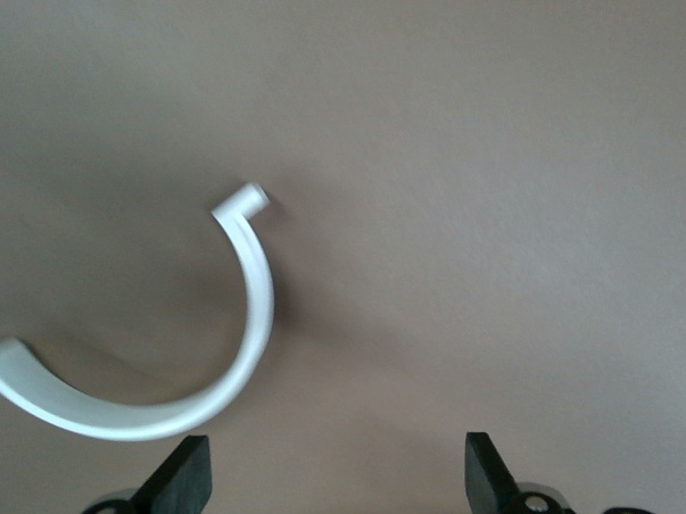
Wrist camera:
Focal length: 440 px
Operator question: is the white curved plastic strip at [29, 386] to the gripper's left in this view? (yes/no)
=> yes
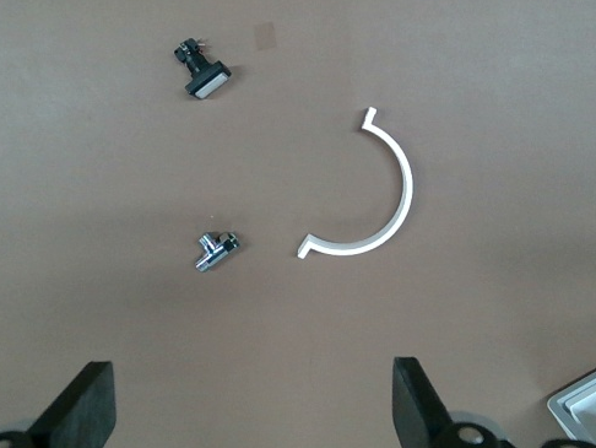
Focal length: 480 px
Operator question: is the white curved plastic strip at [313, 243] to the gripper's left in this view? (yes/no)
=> no
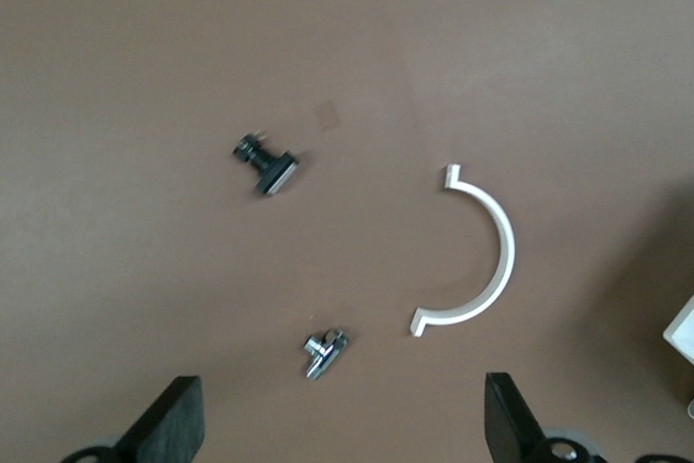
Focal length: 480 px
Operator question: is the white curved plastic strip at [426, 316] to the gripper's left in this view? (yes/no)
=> no
